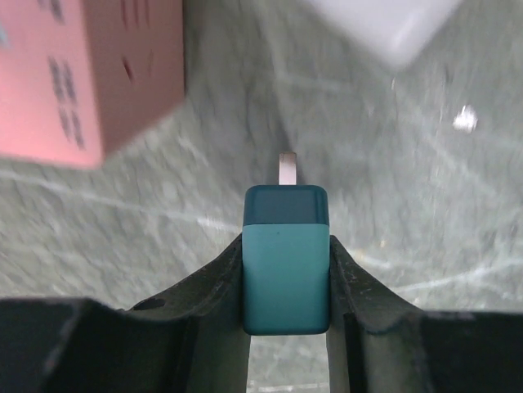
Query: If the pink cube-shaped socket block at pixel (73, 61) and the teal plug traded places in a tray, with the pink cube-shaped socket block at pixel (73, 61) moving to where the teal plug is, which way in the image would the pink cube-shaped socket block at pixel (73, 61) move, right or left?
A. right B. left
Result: A.
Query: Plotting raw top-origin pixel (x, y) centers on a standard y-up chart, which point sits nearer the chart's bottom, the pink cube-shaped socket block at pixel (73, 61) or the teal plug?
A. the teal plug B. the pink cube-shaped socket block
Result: B.
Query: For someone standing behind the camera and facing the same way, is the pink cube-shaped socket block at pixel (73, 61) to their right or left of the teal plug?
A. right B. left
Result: B.
